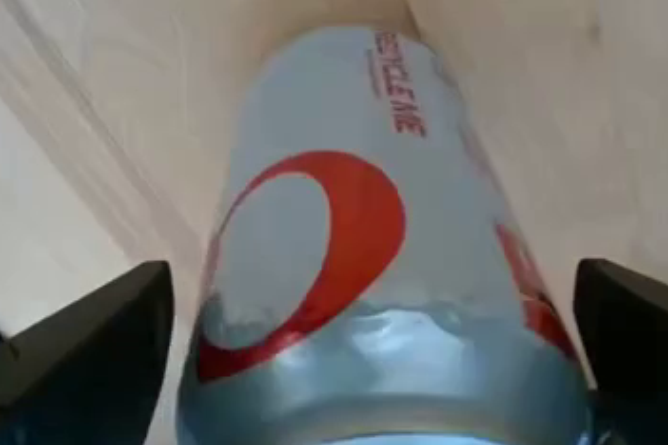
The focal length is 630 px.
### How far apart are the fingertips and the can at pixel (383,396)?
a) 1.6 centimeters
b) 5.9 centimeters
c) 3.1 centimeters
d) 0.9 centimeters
c

